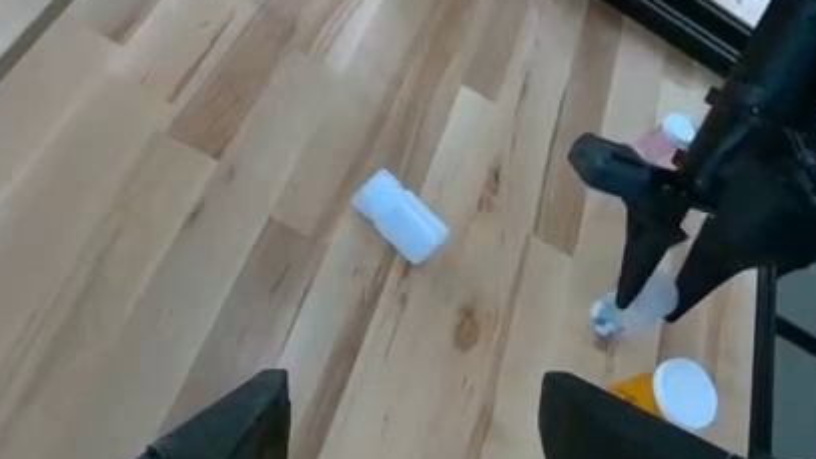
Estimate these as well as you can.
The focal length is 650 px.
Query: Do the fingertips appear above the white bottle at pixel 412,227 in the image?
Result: No
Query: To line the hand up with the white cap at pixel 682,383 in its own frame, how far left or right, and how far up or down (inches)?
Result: Right: 7.3 inches; down: 5.5 inches
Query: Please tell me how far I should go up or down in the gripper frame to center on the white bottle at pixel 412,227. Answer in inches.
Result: Down: 2.0 inches
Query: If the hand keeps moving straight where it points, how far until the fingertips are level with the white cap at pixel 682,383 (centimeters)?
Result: 26.8 centimeters
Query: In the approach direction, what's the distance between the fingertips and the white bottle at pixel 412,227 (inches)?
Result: 12.5 inches
